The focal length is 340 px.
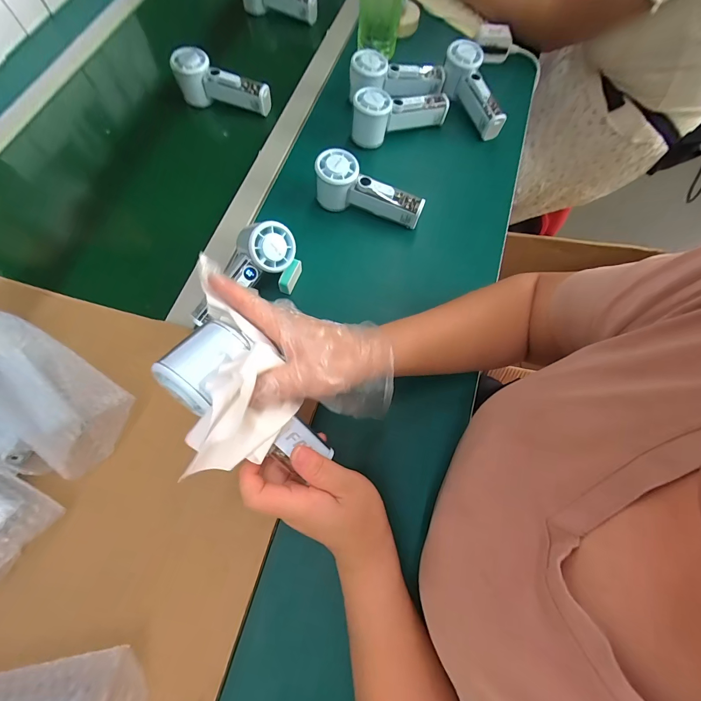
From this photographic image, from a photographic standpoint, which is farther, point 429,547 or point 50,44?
point 50,44

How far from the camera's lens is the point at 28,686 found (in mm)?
265

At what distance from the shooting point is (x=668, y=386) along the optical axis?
0.194 metres

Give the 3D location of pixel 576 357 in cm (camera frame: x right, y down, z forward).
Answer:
(17.4, 0.6, 26.2)

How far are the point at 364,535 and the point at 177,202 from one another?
126.5 cm

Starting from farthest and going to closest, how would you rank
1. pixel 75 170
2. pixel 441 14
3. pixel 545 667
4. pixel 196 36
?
pixel 75 170, pixel 196 36, pixel 441 14, pixel 545 667

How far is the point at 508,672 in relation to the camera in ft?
0.600

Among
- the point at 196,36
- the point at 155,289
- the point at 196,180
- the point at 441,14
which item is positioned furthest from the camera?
the point at 155,289

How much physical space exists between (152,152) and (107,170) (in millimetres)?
145

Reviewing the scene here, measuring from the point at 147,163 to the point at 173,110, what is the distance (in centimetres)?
20.9

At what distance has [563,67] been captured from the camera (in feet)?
2.347

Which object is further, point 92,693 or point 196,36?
point 196,36

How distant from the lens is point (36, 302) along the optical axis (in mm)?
432

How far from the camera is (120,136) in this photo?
93.0 cm

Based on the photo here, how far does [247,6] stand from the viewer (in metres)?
0.662

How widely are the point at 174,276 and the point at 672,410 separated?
4.991 feet

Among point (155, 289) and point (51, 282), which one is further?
point (155, 289)

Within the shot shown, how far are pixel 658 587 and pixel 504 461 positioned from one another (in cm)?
9.4

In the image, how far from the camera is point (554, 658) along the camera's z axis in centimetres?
16.9

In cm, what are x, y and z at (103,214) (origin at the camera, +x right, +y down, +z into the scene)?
(-80.4, -44.2, 110.6)

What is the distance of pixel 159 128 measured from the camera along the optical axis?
93.7cm

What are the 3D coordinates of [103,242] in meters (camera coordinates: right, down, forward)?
(-0.853, -0.372, 1.173)

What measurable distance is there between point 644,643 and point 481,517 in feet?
0.304
